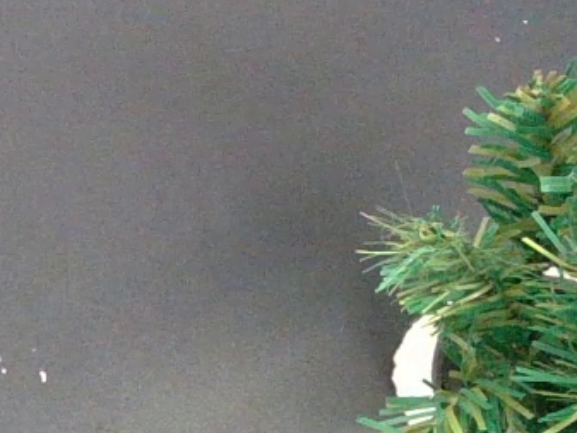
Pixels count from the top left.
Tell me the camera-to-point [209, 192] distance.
14.4 in
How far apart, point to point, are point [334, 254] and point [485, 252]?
7.2 in
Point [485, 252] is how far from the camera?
7.4 in
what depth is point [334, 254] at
14.5 in
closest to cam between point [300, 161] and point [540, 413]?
Point [540, 413]
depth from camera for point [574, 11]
16.8 in
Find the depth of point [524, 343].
7.3 in
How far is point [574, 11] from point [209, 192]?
9.6 in
